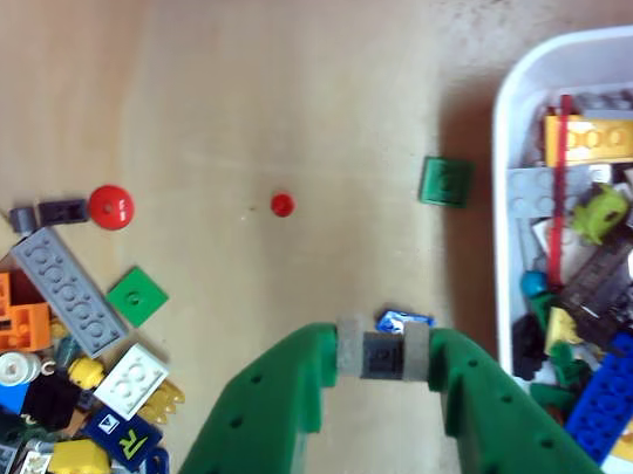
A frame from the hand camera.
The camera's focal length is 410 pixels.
Q1. does the green square plate at (443, 181) sit further than 10 inches away from the lens
(Y/N)
A1. N

Q2. What is the Euclidean distance between the green square plate at (443, 181) and the red stud at (281, 203)?
A2. about 2.5 inches

Q3. The red stud at (281, 203) or the small dark grey Lego at (379, 358): which one is farther away from the camera?
A3. the red stud

Q4. I need to know: is pixel (167, 447) over 3 inches from the camera? (Y/N)
A4. Y

Q5. How far into the scene is pixel (38, 67), counting from the camera?
A5. about 6.4 inches

